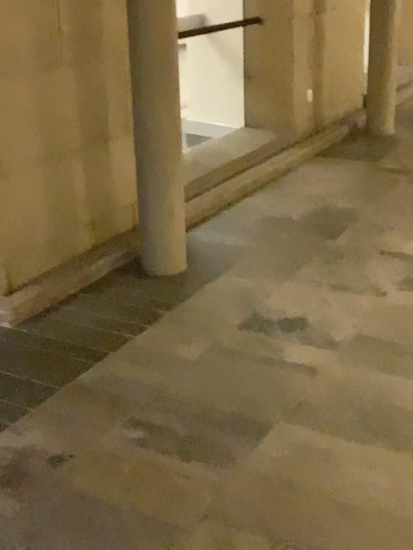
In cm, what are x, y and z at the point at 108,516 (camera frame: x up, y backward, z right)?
(-65, -238, -26)

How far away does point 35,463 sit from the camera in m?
2.61

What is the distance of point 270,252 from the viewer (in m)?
4.24

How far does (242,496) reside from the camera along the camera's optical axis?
2454mm

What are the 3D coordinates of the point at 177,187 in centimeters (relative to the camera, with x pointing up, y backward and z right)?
(39, -390, -13)

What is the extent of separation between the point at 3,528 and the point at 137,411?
2.20ft

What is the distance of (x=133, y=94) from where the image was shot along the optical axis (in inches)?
155

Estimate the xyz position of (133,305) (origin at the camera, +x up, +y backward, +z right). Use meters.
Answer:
(-0.13, -3.71, -0.31)

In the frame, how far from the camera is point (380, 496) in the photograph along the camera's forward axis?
243 centimetres

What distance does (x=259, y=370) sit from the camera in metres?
3.13

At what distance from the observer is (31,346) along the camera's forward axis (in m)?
3.37

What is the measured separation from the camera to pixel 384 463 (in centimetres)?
258

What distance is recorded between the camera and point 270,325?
348 cm
